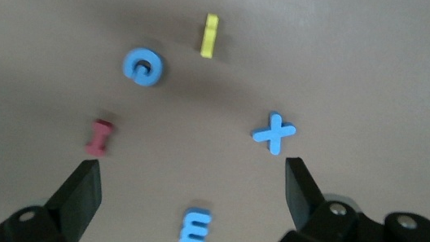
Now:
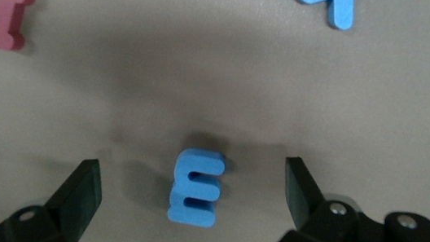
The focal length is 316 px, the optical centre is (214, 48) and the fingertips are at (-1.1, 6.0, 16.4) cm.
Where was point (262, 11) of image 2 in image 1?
[232, 141]
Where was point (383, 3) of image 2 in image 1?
[297, 141]
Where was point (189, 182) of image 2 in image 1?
[191, 226]
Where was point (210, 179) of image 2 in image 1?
[203, 225]
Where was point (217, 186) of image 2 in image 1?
[206, 228]
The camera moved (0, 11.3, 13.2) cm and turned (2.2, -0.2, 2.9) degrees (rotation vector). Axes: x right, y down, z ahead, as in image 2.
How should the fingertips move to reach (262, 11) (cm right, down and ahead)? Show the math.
In image 1: (232, 141)
Lens distortion: small
Corrected for the turn = (232, 141) rotated by (-2.2, 0.2, -2.9) degrees = (238, 153)
Shift in y = 153 - 11 = 142 px
Pixels from centre = 153 - 48 = 105 px
Depth = (focal length · move down - pixels from centre · move ahead) / shift = (316 · 11.3 - 105 · 13.2) / 142 = (3570.8 - 1386) / 142 = 2184.8 / 142 = 15.4 cm
Right of the camera = (x - centre x) · depth / focal length = (262 - 214) · 15.4 / 316 = 2.3 cm
Down from the camera = (y - centre y) · depth / focal length = (11 - 48) · 15.4 / 316 = -1.8 cm
Offset = (right, down, depth) - fingertips = (2.3, -1.8, 15.4) - (-1.1, 6.0, 16.4) = (3.4, -7.8, -1.0) cm
Would the fingertips close on that exact spot? no
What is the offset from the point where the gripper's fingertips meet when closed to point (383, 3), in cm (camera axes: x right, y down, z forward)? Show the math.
In image 1: (297, 141)
Lens distortion: small
Corrected for the turn = (297, 141) rotated by (-2.2, 0.2, -2.9) degrees = (304, 150)
Shift in y = 150 - 3 = 147 px
Pixels from centre = 150 - 48 = 102 px
Depth = (focal length · move down - pixels from centre · move ahead) / shift = (316 · 11.3 - 102 · 13.2) / 147 = (3570.8 - 1346.4) / 147 = 2224.4 / 147 = 15.1 cm
Right of the camera = (x - centre x) · depth / focal length = (383 - 214) · 15.1 / 316 = 8.1 cm
Down from the camera = (y - centre y) · depth / focal length = (3 - 48) · 15.1 / 316 = -2.2 cm
Offset = (right, down, depth) - fingertips = (8.1, -2.2, 15.1) - (-1.1, 6.0, 16.4) = (9.2, -8.2, -1.3) cm
Would the fingertips close on that exact spot? no
